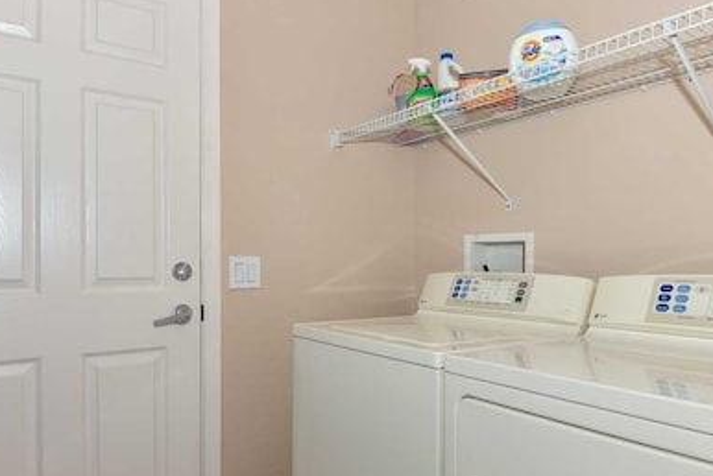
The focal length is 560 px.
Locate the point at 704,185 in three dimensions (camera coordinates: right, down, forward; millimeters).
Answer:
(926, -139, 1449)

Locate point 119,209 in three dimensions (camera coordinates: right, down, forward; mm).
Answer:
(-754, -88, 1853)

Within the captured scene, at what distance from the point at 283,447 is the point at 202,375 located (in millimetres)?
435

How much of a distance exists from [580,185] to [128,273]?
1484mm

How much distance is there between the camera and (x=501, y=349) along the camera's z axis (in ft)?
4.13

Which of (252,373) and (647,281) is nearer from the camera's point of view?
(647,281)

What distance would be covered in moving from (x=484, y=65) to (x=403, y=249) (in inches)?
32.7

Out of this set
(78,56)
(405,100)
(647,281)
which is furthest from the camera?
(405,100)

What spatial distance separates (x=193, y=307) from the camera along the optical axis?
6.42 ft

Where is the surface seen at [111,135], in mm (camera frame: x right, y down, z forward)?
(-771, -322, 1853)

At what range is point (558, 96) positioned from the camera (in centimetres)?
174

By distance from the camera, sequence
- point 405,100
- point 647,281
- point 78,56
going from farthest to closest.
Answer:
point 405,100 → point 78,56 → point 647,281

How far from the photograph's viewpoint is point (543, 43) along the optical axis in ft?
5.00

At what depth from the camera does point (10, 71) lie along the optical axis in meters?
1.71

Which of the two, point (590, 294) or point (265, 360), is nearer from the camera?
point (590, 294)

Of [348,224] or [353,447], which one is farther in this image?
[348,224]

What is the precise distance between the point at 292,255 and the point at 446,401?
1113mm

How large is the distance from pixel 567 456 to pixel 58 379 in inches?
58.9

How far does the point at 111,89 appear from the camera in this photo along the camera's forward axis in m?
1.86

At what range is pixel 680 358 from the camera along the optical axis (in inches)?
44.4

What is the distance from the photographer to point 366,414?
142 cm

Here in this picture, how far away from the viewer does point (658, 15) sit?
1571 millimetres

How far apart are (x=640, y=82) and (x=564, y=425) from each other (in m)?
1.11
